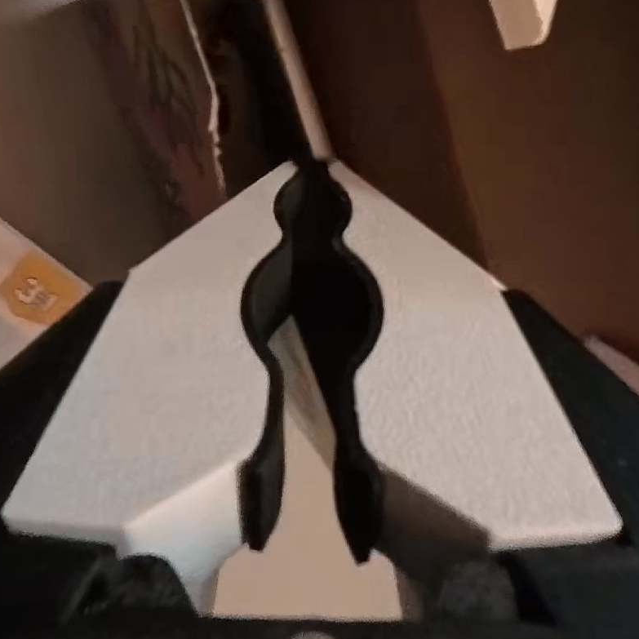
Of the spot at (35,354) and the thin white sheet at (295,82), the one in front from the camera's view is the spot at (35,354).
The range from the camera to the box at (448,115) is 115 mm.
The range from the camera to the spot at (427,429) is 77 mm.
